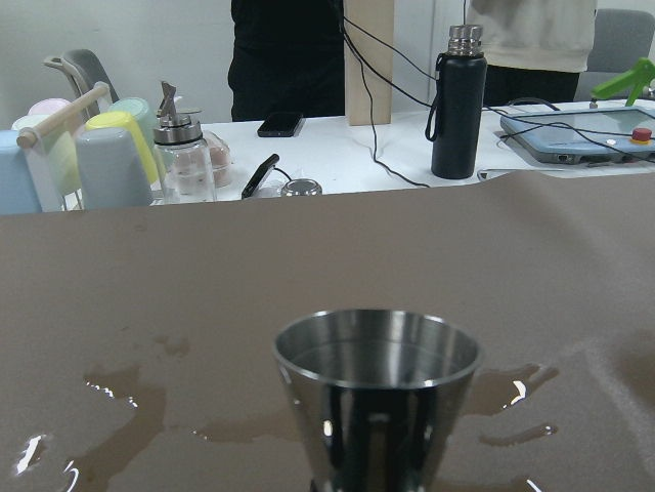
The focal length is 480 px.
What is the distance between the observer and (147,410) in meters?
0.257

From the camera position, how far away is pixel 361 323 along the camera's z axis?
0.689ft

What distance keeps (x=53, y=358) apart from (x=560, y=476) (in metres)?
0.288

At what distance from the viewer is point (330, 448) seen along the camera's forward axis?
0.548 feet

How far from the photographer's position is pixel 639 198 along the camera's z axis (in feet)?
1.510

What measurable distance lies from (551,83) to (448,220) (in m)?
1.171

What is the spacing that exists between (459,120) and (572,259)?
1.382ft

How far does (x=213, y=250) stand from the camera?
0.401 m

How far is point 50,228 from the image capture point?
0.447 m

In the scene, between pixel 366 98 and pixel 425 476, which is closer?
pixel 425 476

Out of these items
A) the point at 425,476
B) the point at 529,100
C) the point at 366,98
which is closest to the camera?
the point at 425,476

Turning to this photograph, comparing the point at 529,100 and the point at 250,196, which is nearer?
the point at 250,196

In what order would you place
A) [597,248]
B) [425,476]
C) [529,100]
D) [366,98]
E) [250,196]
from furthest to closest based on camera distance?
[529,100]
[366,98]
[250,196]
[597,248]
[425,476]

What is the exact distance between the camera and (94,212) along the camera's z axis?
1.550 ft

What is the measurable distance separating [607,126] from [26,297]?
3.200 ft

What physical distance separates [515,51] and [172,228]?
4.011 ft

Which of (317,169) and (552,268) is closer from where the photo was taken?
(552,268)

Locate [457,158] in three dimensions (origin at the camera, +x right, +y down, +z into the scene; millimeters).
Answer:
(210, -146, 768)

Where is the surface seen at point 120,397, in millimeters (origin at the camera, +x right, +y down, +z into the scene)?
(-116, 83, 265)

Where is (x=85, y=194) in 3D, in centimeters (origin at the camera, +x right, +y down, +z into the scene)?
(-26.6, -6.0, 52.1)

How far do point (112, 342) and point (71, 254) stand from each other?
13.8 cm

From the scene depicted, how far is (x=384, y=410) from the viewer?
155 mm

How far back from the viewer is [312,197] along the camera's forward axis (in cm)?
48.7
